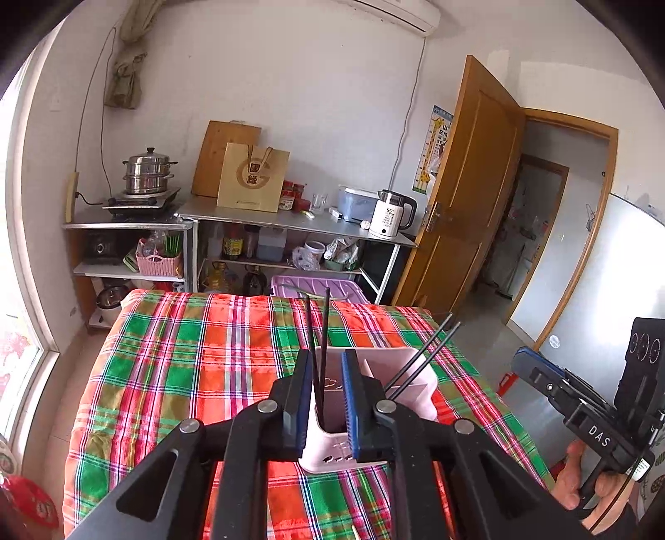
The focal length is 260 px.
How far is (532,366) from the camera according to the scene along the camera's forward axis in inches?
5.47

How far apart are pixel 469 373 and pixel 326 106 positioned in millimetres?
1493

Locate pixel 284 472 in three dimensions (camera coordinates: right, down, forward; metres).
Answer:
(-0.056, 0.223, 0.253)

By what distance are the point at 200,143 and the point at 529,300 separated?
130.22 inches

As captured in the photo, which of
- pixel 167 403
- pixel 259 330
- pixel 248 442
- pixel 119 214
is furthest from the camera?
pixel 119 214

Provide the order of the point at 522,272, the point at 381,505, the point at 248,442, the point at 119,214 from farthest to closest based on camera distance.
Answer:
1. the point at 522,272
2. the point at 119,214
3. the point at 381,505
4. the point at 248,442

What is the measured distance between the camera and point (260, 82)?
1.039 m

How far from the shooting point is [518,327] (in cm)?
233.7

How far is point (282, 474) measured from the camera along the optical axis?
9.82 inches

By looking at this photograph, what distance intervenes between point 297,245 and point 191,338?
1.218 metres

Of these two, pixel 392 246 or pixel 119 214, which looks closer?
pixel 119 214

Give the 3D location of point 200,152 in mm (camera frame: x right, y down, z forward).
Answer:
(-709, -763, 1125)

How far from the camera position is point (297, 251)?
1.510 meters

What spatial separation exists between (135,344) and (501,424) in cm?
69.8

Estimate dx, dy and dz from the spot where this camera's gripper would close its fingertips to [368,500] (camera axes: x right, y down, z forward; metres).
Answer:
(0.050, 0.229, 0.108)

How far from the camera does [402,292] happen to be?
1.508 m

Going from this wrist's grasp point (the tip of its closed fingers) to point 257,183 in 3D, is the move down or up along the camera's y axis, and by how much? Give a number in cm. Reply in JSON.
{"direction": "up", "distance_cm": 54.7}

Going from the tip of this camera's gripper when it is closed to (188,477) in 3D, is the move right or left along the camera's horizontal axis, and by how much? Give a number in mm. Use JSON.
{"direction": "left", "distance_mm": 37}

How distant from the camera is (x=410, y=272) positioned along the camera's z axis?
144.3 cm

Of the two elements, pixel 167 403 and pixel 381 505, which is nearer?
pixel 381 505

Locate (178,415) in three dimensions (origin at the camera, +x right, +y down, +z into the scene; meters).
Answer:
(-0.204, 0.169, 0.273)

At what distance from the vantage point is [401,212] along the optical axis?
1.210 metres

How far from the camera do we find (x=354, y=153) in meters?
1.412

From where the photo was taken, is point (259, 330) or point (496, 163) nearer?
point (259, 330)

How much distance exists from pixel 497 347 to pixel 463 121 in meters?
1.993

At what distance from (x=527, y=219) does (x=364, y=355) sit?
4059 mm

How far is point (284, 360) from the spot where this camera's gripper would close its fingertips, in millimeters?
319
